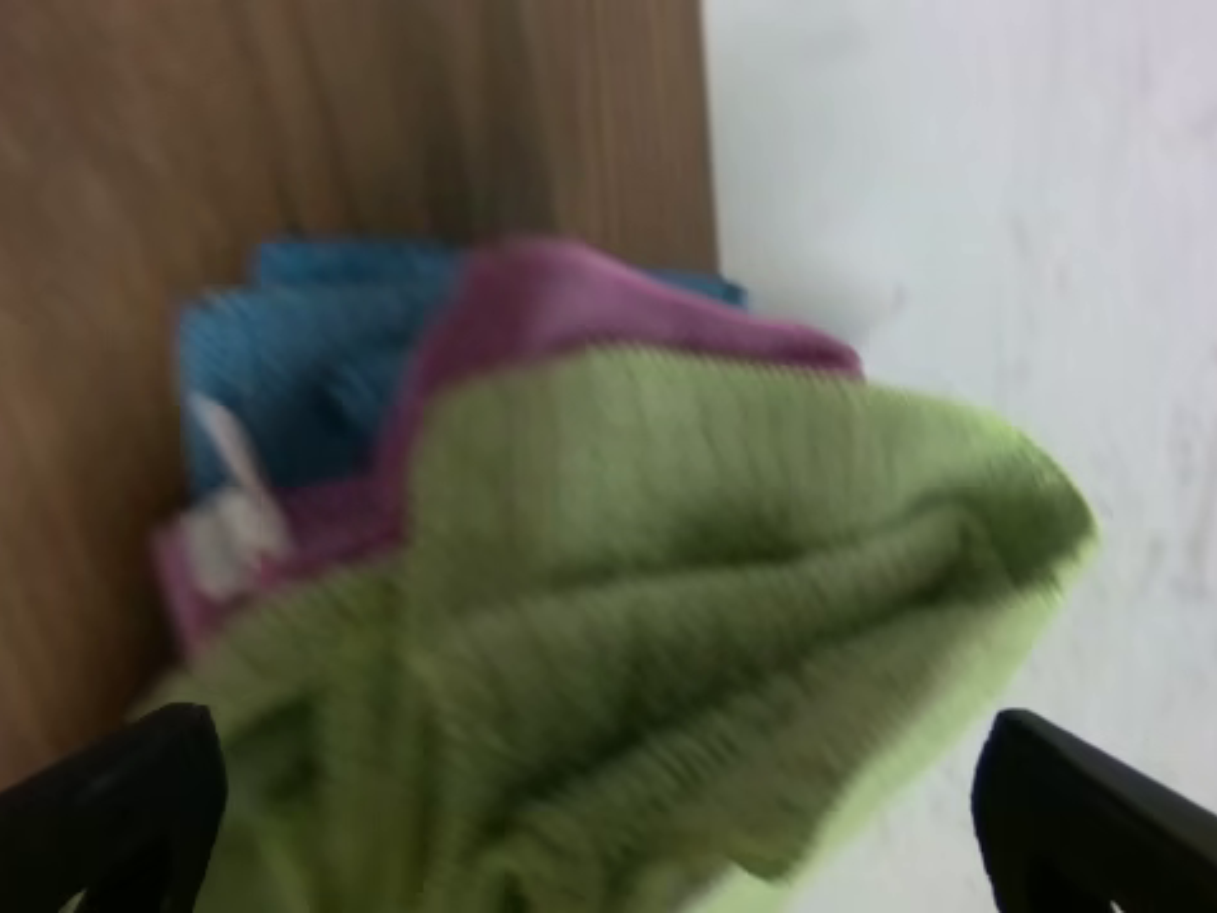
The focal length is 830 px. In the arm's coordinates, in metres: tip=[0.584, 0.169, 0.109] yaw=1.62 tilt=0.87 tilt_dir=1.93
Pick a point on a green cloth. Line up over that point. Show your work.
Green cloth: pixel (751, 516)
Spot straight below the gripper: (303, 606)
Gap right in the picture ~ 0.064 m
Gap up in the picture ~ 0.011 m
Picture right, in the arm's axes = (cos(yaw), sin(yaw)) = (cos(1.62), sin(1.62)) = (-0.049, 0.999)
Picture up, in the arm's axes = (-sin(yaw), cos(yaw)) = (-0.999, -0.049)
Move = gap right * picture right + gap up * picture up = 0.064 * (-0.049, 0.999) + 0.011 * (-0.999, -0.049) = (-0.014, 0.063) m
Goal = tip + move = (0.584, 0.169) + (-0.014, 0.063) = (0.570, 0.232) m
Length of the move = sqrt((-0.014)**2 + 0.063**2) = 0.065 m
Lined up before moving (within 0.02 m)? 0.065 >= 0.02, so no
